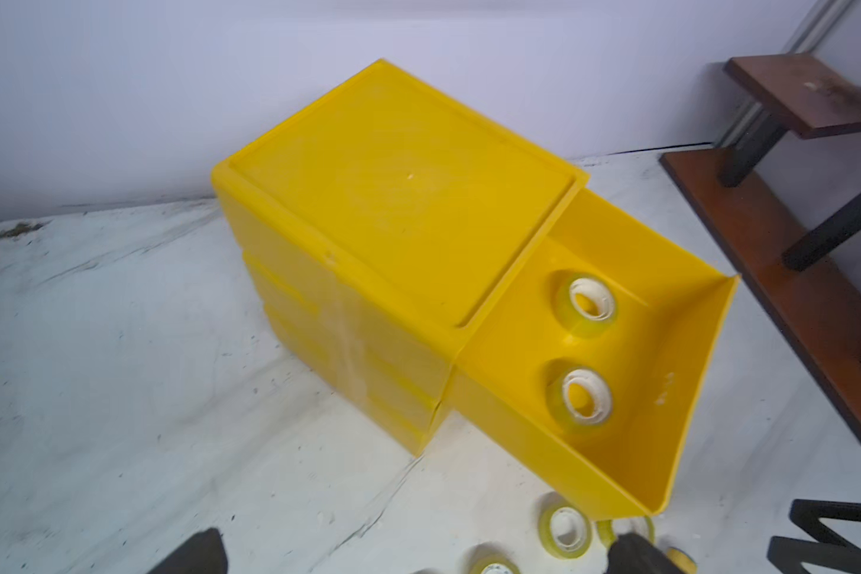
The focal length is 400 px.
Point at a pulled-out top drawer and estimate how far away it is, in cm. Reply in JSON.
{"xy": [660, 350], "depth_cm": 31.6}
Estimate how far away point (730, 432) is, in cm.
46.0
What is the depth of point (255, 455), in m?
0.40
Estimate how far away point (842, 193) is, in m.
0.57
